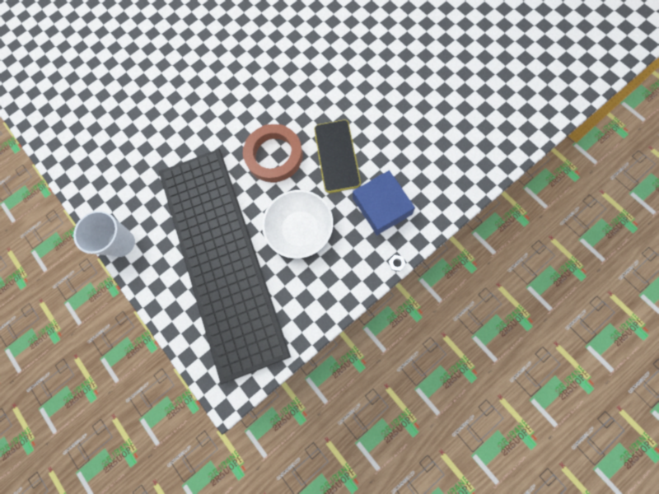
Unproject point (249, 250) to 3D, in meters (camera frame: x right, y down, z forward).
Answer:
(-0.150, 0.007, 0.743)

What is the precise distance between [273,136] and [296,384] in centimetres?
82.1

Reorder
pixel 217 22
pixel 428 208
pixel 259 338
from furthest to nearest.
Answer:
pixel 217 22 → pixel 428 208 → pixel 259 338

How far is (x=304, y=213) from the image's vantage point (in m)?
0.764

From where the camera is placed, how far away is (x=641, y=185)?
1.362 meters

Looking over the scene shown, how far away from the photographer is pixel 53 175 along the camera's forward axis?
82.5 cm

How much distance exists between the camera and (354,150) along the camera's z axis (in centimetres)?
79.3

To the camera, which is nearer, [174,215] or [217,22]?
[174,215]

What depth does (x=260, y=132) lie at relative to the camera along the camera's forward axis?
2.593ft

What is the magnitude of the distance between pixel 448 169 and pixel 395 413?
82.0cm

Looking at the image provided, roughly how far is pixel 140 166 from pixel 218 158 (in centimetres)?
16.9

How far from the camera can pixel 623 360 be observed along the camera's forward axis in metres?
1.234

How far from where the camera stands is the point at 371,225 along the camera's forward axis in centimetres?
73.3

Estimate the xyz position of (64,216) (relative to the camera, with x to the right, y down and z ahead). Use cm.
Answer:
(-98.5, -11.2, 148.1)

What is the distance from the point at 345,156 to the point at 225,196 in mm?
247

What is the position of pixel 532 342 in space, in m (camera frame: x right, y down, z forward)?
(0.645, 0.305, 1.264)

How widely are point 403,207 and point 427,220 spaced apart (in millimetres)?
66

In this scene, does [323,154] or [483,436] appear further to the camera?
[483,436]

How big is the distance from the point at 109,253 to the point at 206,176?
0.226 meters

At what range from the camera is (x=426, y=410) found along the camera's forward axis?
4.060 feet

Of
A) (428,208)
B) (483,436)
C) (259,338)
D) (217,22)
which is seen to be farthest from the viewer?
(483,436)

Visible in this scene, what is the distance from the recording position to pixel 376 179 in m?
0.732
